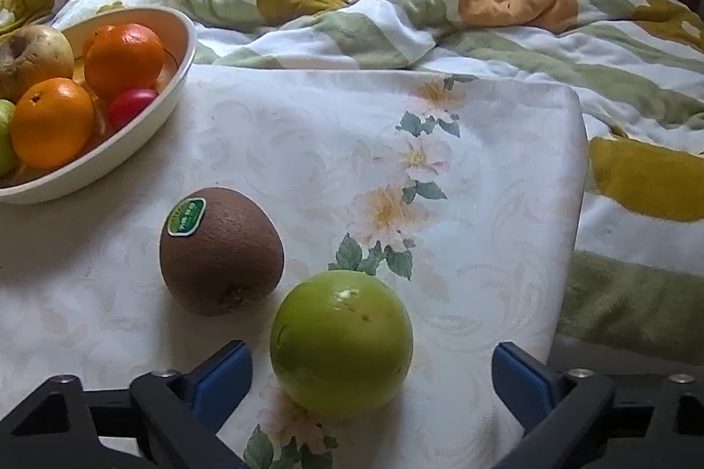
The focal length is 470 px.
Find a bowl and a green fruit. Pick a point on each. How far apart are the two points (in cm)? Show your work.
Bowl: at (173, 28), depth ≈ 28.2 cm
Green fruit: at (343, 338), depth ≈ 14.1 cm
Offset across the image ≈ 21.9 cm
Depth offset = 28.2 − 14.1 = 14.1 cm
Straight-line distance = √(offset across the image² + depth offset²) = √(21.9² + 14.1²) = 26.0 cm
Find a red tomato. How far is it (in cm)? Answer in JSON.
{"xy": [129, 104], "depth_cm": 23.5}
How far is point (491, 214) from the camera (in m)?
0.22
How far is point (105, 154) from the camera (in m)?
0.21
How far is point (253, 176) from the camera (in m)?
0.24
